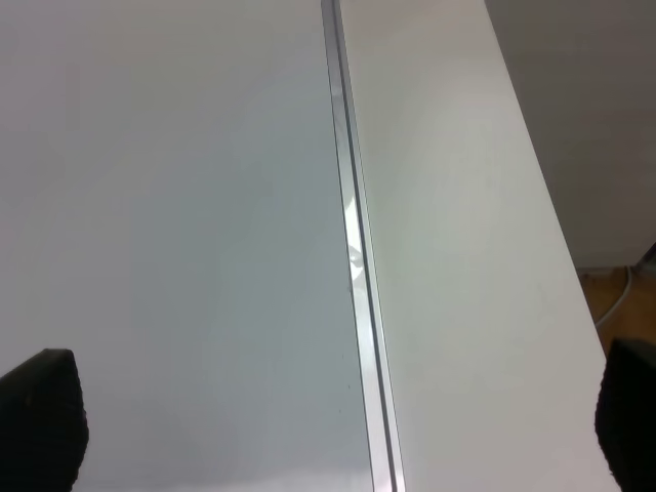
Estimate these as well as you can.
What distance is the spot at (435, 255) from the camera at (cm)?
44.2 cm
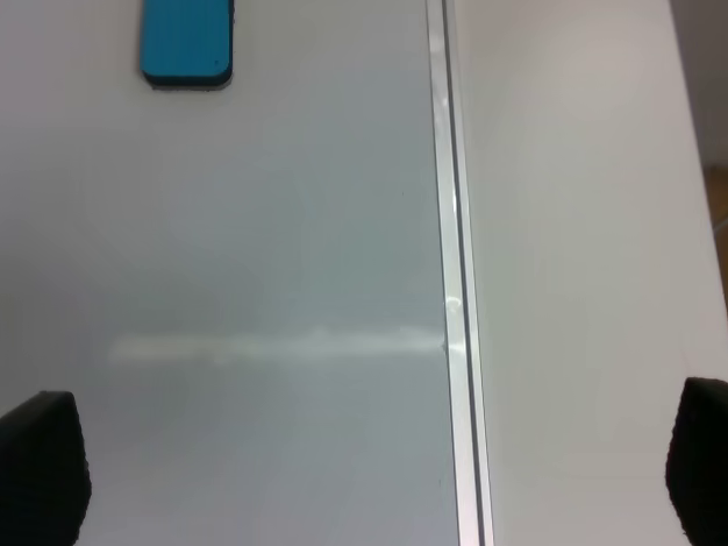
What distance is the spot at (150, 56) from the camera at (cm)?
41.1 cm
